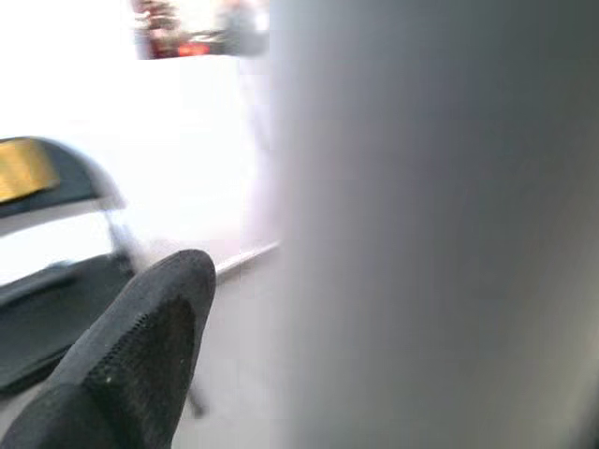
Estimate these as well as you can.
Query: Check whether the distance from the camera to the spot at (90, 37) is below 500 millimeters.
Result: No
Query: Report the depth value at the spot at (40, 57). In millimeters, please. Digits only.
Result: 831
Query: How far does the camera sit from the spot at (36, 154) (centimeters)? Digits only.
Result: 83.5
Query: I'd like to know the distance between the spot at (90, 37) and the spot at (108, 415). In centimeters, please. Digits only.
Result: 102.6
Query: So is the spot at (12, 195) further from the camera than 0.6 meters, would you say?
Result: Yes
